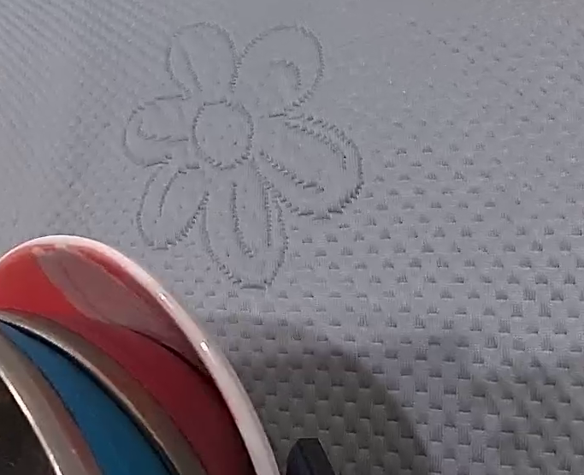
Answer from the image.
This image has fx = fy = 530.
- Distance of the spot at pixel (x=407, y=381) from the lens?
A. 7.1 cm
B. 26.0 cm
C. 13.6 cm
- C.
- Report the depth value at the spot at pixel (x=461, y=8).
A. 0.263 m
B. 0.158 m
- B.
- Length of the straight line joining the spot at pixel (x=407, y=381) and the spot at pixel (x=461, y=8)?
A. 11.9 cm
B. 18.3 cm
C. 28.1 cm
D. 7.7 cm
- A.
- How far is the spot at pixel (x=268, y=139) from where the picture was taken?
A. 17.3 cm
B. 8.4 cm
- A.
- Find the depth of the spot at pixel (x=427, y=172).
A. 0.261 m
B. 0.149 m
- B.
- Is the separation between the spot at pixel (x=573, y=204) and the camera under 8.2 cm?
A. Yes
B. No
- B.
